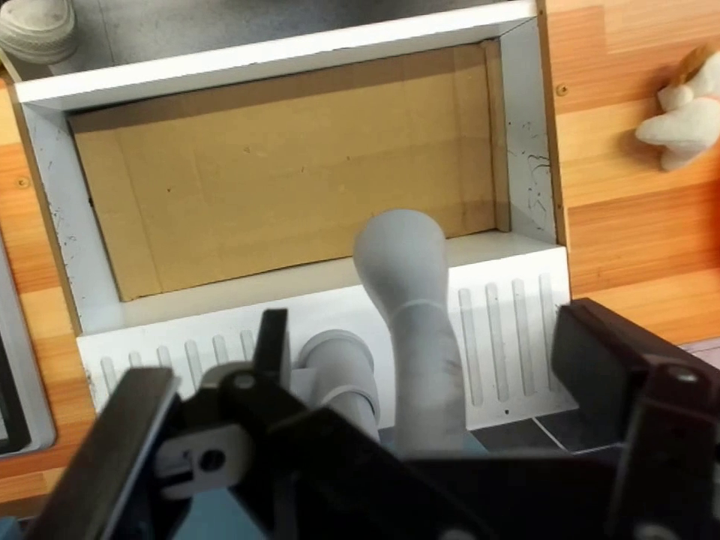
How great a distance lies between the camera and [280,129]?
1.436ft

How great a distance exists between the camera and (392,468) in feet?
0.277

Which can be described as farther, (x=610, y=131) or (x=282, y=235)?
(x=282, y=235)

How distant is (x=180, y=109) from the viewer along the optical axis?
1.393ft

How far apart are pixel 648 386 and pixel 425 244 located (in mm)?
89

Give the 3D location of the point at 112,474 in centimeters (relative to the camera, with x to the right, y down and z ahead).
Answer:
(-3.9, 3.3, 8.6)

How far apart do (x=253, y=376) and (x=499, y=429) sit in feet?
0.966

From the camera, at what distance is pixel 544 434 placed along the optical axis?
0.358 meters

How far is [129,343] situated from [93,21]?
2.358ft

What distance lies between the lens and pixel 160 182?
0.439 m

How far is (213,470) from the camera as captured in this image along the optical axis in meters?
0.115

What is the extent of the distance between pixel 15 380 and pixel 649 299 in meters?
0.421

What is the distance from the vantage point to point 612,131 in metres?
0.361

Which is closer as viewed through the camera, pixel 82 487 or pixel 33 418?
pixel 82 487

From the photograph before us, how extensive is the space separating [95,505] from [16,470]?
1.183 feet

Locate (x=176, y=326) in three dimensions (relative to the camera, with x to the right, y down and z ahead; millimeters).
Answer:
(-123, 38, 364)

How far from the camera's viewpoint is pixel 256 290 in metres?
0.411

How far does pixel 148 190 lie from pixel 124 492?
396 millimetres

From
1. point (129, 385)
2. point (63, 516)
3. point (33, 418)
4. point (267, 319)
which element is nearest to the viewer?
point (63, 516)

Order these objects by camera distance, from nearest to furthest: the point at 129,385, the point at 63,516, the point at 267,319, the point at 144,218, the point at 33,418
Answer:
the point at 63,516
the point at 129,385
the point at 267,319
the point at 33,418
the point at 144,218

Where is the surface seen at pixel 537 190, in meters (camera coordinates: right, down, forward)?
(0.127, -0.057, 0.402)

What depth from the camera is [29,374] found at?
1.152 ft
